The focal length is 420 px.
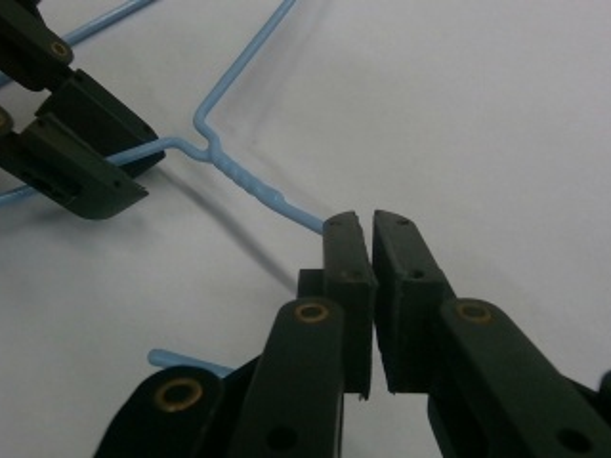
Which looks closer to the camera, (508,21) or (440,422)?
(440,422)

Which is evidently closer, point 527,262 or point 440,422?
point 440,422

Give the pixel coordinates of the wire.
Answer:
(256, 187)

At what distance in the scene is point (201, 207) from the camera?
168 millimetres

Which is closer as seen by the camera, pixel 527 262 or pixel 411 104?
pixel 527 262

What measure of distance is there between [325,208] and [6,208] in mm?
126

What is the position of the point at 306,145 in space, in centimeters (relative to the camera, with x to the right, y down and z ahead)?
(0.1, -3.6, 17.8)

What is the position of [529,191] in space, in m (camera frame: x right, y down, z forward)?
(0.094, -0.016, 0.169)

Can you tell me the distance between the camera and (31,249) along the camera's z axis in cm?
16.1

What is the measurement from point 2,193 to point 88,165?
0.063 m

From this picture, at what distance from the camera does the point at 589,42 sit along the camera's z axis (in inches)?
7.96

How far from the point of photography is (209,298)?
6.04 inches

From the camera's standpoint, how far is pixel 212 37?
8.01 inches

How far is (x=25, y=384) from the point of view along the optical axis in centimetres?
14.3

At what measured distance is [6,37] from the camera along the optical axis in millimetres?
136

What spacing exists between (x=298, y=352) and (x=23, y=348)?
0.433 ft

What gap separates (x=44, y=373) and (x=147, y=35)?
155 mm

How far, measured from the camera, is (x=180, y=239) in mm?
163
